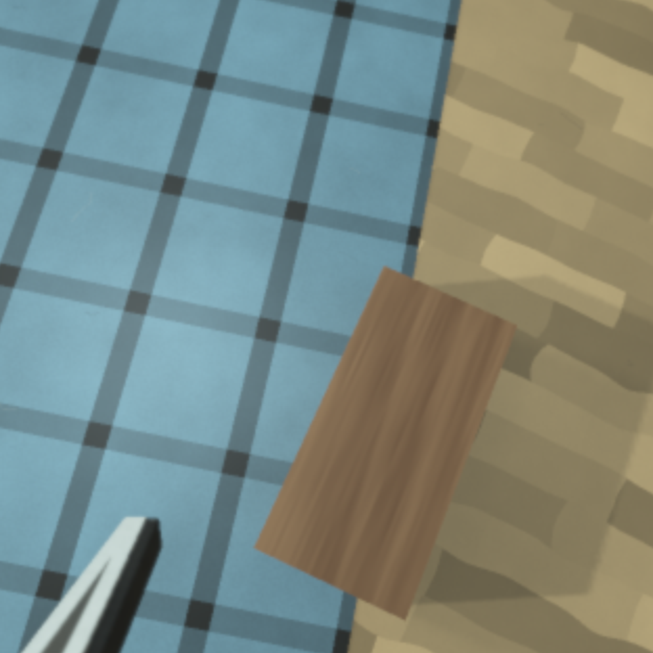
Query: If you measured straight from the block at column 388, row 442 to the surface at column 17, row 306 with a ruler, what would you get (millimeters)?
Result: It comes to 128 mm.
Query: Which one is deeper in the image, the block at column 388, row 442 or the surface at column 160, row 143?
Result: The surface at column 160, row 143.
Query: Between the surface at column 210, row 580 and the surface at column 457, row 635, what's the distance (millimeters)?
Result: It's about 75 mm.
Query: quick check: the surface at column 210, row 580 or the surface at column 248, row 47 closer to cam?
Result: The surface at column 210, row 580 is closer.
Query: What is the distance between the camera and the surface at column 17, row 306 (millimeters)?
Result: Its depth is about 222 mm.
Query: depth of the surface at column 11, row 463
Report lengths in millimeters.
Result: Somewhere near 211 mm.
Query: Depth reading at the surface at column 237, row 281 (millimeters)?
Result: Roughly 228 mm from the viewpoint.
